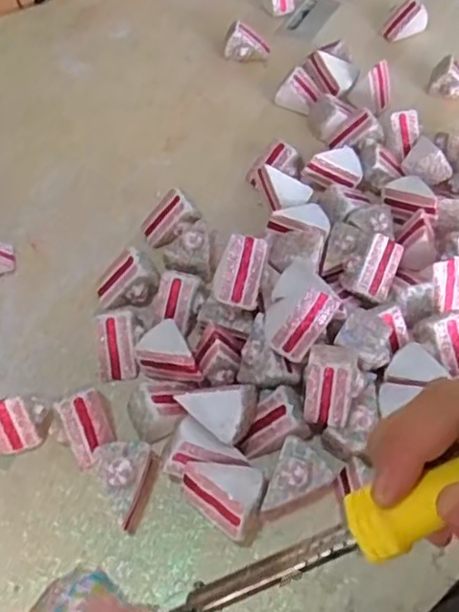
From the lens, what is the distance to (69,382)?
0.871 metres

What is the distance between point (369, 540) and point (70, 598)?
13.8 cm

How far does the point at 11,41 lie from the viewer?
1.146 meters

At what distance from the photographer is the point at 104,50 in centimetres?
117.6

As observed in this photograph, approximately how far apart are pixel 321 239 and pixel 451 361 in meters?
0.233

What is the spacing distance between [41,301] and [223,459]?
367mm

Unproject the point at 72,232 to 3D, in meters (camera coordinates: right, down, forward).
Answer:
(-0.249, -0.117, 0.994)

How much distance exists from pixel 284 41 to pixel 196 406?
78.6cm

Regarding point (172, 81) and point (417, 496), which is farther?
point (172, 81)

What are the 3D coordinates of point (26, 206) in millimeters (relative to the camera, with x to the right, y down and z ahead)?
(-328, -162, 1005)

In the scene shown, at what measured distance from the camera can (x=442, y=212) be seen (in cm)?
92.9

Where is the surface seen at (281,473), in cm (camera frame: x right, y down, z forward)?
(5.9, 18.4, 73.9)

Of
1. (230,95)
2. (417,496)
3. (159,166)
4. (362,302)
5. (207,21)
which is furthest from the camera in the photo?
(207,21)

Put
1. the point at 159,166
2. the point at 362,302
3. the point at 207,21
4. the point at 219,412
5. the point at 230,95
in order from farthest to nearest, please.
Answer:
the point at 207,21 → the point at 230,95 → the point at 159,166 → the point at 362,302 → the point at 219,412

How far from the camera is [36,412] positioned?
2.543 ft

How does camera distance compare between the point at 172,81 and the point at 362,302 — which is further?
the point at 172,81

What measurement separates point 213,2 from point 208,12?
2.5cm

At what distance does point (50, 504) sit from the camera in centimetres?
77.4

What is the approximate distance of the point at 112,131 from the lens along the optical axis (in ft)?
3.879

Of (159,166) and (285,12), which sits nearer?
(159,166)

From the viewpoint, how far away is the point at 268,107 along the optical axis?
1119 mm

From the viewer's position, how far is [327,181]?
972 millimetres

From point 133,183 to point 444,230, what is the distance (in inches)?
19.39
